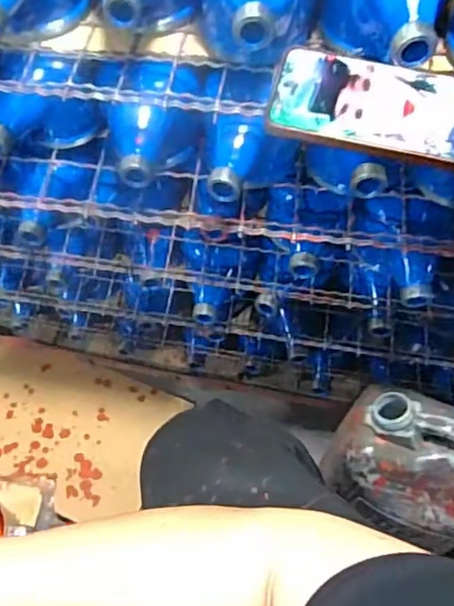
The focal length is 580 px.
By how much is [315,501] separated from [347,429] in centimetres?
32.7

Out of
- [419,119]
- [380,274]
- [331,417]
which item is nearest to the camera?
[419,119]

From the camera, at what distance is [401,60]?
37.8 cm

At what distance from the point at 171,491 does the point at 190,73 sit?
0.315 m

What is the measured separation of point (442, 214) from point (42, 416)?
651 mm

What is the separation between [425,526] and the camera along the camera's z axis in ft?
2.190

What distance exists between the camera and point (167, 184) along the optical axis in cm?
57.9

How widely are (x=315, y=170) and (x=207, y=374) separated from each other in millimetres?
395

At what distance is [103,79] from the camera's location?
45.2 centimetres

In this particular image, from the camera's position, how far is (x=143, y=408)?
91.3 centimetres

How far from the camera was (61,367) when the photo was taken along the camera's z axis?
3.090 feet

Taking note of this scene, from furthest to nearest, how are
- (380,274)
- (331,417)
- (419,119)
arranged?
(331,417), (380,274), (419,119)

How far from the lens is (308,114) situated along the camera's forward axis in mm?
397

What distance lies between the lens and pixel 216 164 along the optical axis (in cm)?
44.4

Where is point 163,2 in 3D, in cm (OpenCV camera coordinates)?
(-4.9, -21.8, 44.4)

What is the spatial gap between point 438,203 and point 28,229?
1.171ft

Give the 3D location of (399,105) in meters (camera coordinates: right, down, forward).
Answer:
(0.111, -0.128, 0.408)

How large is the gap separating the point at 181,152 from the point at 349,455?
380 millimetres

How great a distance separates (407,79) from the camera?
0.418 meters

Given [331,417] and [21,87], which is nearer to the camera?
[21,87]

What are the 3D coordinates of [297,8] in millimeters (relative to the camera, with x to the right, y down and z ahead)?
(45, -198, 420)

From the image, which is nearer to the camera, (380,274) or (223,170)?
(223,170)
